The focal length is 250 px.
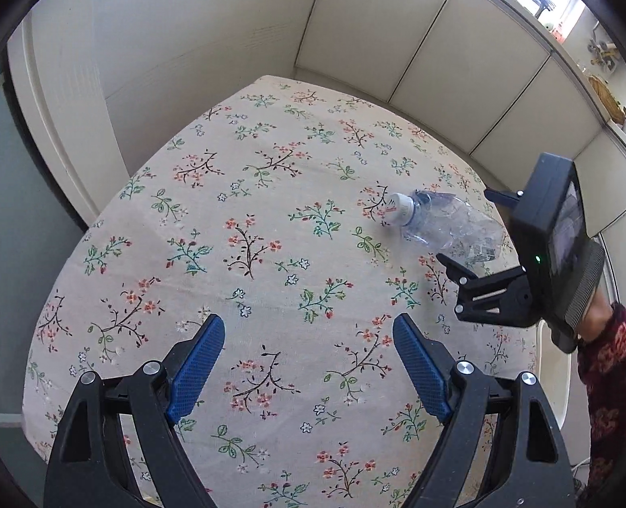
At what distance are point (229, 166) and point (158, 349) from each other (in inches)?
7.41

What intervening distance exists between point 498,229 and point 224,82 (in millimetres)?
623

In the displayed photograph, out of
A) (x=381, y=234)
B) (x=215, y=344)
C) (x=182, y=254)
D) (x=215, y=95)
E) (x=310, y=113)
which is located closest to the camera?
(x=215, y=344)

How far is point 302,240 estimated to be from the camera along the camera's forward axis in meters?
0.224

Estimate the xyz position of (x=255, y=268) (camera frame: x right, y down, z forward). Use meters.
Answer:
(-0.047, 0.012, 0.200)

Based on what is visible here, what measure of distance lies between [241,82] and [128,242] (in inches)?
22.68

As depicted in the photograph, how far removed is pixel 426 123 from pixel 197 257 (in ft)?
3.158

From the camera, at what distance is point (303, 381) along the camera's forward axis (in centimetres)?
17.1

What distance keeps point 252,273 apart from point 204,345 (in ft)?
0.362

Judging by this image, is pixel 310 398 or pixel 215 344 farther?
pixel 310 398

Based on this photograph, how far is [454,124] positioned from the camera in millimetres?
746

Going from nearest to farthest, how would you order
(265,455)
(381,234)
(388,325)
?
(265,455)
(388,325)
(381,234)

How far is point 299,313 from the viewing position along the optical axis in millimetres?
194

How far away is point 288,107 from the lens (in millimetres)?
306

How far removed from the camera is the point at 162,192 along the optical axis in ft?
0.663

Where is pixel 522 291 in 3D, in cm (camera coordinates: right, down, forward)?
(16.8, 3.0, 14.5)

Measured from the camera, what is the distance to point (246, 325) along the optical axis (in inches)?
7.01

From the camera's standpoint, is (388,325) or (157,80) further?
(157,80)

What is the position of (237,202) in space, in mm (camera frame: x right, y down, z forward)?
(-71, -48, 222)

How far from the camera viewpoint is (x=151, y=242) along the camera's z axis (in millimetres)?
179

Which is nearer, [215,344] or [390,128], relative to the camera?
[215,344]

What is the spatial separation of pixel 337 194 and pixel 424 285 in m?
0.133

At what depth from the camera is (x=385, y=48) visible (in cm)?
60.4
